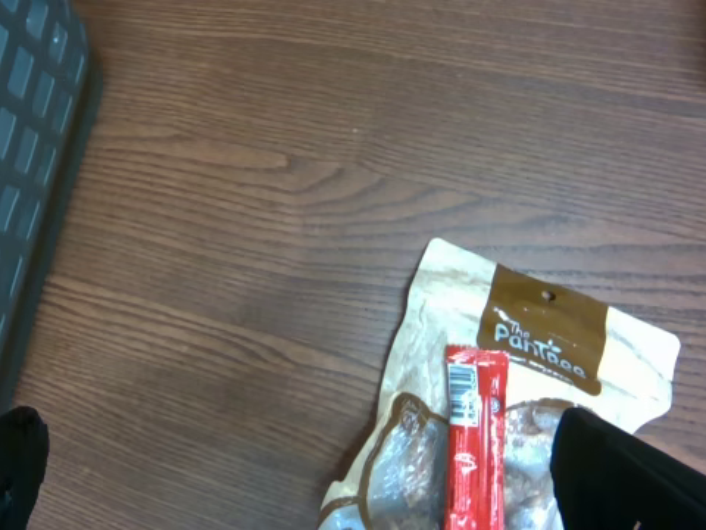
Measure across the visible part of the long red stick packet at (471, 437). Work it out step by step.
Physical span ~ 2.9 cm
Edges: (450, 437), (504, 438)
Apparent span = sqrt((504 - 450)**2 + (438 - 437)**2) = 54 px
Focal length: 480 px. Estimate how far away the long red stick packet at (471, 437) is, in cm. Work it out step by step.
Depth = focal length * physical span / apparent span = 480 * 2.9 / 54 = 25.8 cm
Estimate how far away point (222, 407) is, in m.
0.311
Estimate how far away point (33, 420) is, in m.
0.090
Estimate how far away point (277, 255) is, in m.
0.325
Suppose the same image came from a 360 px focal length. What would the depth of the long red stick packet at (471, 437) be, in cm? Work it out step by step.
Depth = focal length * physical span / apparent span = 360 * 2.9 / 54 = 19.3 cm
